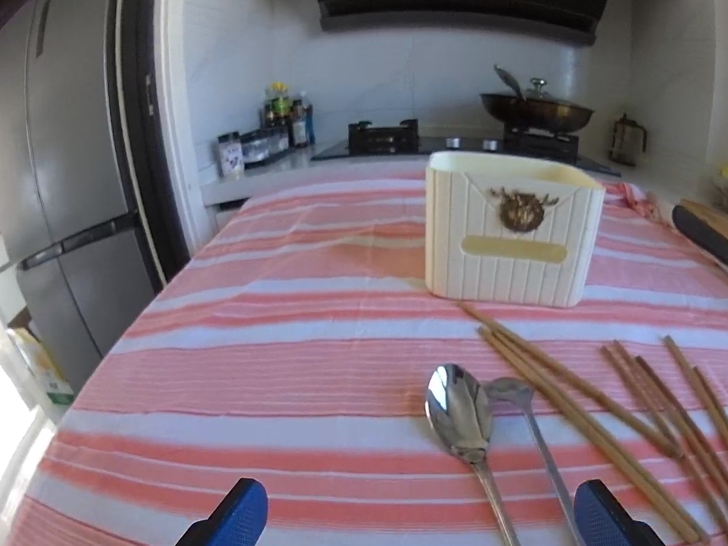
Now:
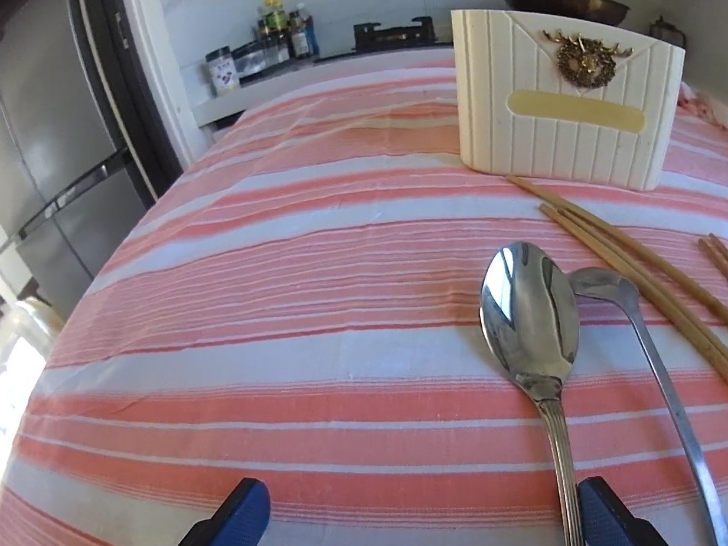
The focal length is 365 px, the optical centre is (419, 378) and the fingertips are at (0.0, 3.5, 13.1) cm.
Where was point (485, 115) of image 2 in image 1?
[443, 254]
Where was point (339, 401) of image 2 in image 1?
[334, 460]
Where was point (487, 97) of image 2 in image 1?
[446, 240]
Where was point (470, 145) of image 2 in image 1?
[432, 275]
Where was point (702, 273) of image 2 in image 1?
[599, 373]
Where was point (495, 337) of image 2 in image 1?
[437, 423]
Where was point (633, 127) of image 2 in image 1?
[557, 259]
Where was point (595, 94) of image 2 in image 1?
[527, 236]
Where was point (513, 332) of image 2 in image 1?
[449, 420]
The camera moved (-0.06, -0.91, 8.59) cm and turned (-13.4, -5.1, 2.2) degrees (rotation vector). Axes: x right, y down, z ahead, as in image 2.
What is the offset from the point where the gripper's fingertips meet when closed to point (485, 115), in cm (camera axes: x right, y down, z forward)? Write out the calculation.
In image 1: (443, 254)
Lens distortion: too large to triangulate
Depth by eye ~ 19.3 cm
Right of the camera ~ 4.3 cm
Down from the camera ~ -17.4 cm
From the fingertips = (right, down, depth) - fingertips = (4.3, -17.4, 19.3) - (0.0, 3.5, 13.1) = (4.3, -20.9, 6.2) cm
Would closing now pinch that exact spot? no
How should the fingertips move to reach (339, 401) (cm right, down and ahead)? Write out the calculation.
In image 1: (334, 460)
Lens distortion: too large to triangulate
Depth by eye ~ 13.7 cm
Right of the camera = (x - centre x) * depth / focal length = (339 - 419) * 13.7 / 365 = -3.0 cm
Down from the camera = (y - centre y) * depth / focal length = (401 - 378) * 13.7 / 365 = 0.9 cm
From the fingertips = (right, down, depth) - fingertips = (-3.0, 0.9, 13.7) - (0.0, 3.5, 13.1) = (-3.0, -2.6, 0.6) cm
Would closing now pinch that exact spot? no
